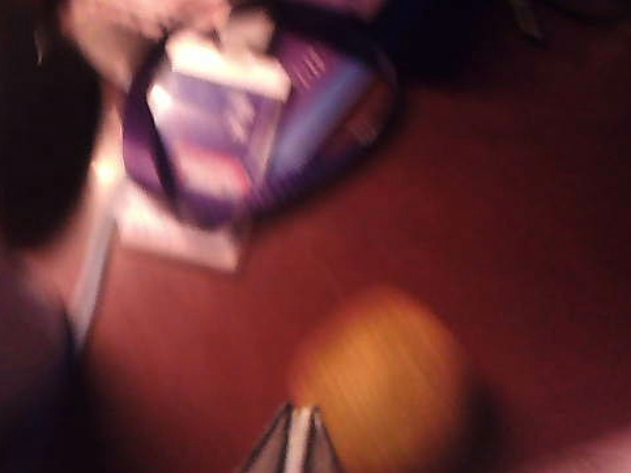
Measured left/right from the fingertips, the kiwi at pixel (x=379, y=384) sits 1.7cm to the right.
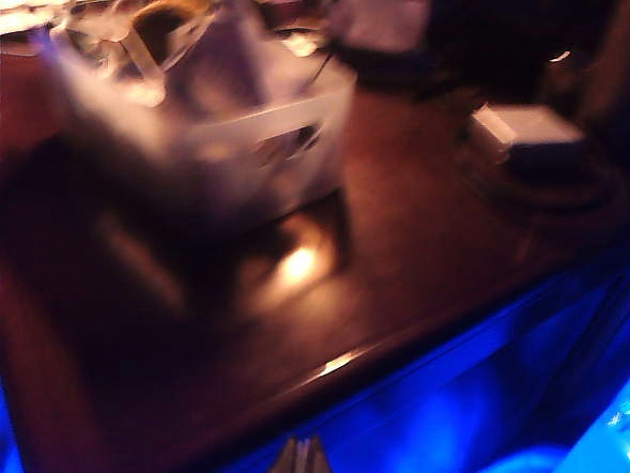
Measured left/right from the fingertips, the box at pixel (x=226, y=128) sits 6.6cm to the left.
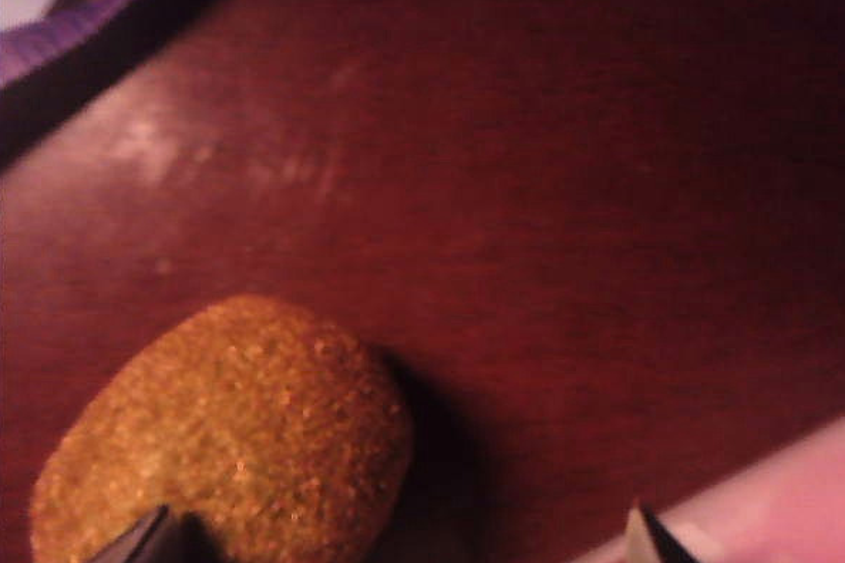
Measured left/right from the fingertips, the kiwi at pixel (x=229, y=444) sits 3.0cm to the left.
